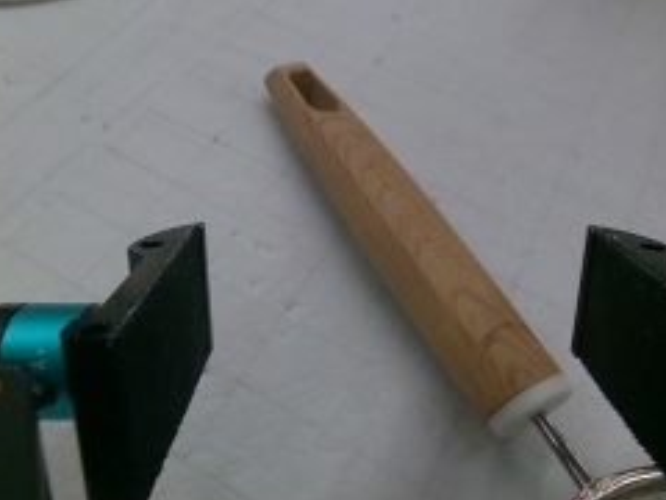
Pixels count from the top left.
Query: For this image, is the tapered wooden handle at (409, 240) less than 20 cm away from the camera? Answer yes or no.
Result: yes
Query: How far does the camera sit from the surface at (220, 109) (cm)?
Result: 19 cm
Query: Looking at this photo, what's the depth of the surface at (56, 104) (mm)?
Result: 185 mm
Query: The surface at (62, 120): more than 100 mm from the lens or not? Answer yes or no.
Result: yes
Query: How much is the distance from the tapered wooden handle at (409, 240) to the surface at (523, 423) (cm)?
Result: 5 cm
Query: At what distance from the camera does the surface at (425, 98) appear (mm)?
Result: 201 mm
